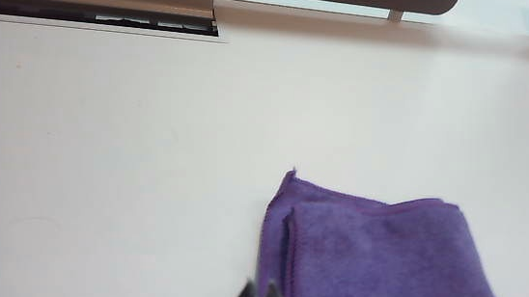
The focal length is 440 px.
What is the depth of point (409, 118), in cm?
49.6
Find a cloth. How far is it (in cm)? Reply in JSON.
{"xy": [375, 277], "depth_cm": 29.0}
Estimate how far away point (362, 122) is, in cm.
46.7
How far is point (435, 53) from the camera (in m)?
0.679
